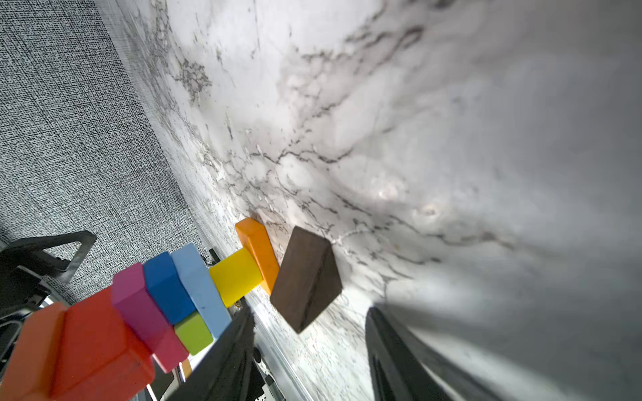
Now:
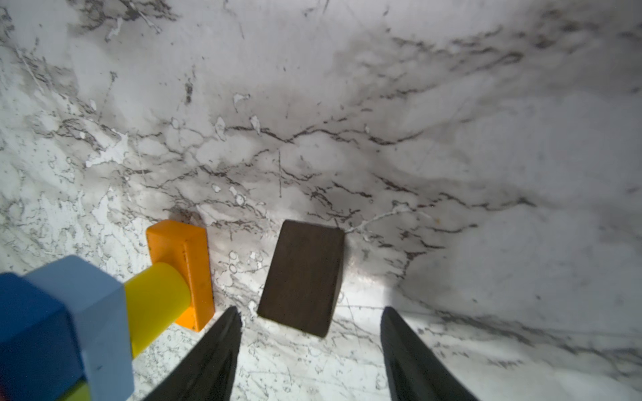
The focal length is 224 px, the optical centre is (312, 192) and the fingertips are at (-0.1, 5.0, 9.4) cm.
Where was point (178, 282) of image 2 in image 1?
[250, 263]
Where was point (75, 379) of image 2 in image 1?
[191, 310]
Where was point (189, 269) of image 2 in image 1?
[255, 255]
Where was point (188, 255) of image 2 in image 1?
[252, 245]
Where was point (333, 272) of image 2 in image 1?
[314, 279]
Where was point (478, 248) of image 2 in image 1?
[448, 287]
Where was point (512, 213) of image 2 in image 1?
[476, 252]
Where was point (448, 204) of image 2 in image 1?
[401, 229]
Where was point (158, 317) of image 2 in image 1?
[238, 285]
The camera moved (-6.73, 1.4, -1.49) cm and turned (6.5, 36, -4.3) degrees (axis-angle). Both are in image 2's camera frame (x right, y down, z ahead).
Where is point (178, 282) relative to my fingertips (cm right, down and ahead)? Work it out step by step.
In image 1: (250, 263)
Lens distortion: small
Without the rotation = (250, 263) rotated by (-6.5, -36, 4.3) degrees = (5, 329)
Parallax in x = 5 - 178 = -173 px
Pixels from centre = 5 - 312 = -307 px
Depth = (focal length * move right - pixels from centre * move ahead) / parallax = (224 * (-6.73) - (-307) * (-1.49)) / (-173) = (-1507.52 - 457.43) / (-173) = -1964.95 / (-173) = 11.4 cm
Right of the camera ≈ -6.8 cm
Down from the camera ≈ 4.3 cm
From the fingertips = (right, down, depth) - fingertips = (-6.8, 4.3, 11.4) - (-0.1, 5.0, 9.4) = (-6.7, -0.7, 2.0) cm
Between the fingers? no
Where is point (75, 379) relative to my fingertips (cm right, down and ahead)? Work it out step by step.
In image 1: (191, 310)
Lens distortion: small
Without the rotation = (191, 310) rotated by (-6.5, -36, 4.3) degrees = (-244, 484)
Parallax in x = -244 - 75 = -319 px
Pixels from centre = -244 - 312 = -556 px
Depth = (focal length * move right - pixels from centre * move ahead) / parallax = (224 * (-6.73) - (-556) * (-1.49)) / (-319) = (-1507.52 - 828.44) / (-319) = -2335.96 / (-319) = 7.3 cm
Right of the camera ≈ -7.8 cm
Down from the camera ≈ 5.8 cm
From the fingertips = (right, down, depth) - fingertips = (-7.8, 5.8, 7.3) - (-0.1, 5.0, 9.4) = (-7.7, 0.8, -2.1) cm
Between the fingers? no
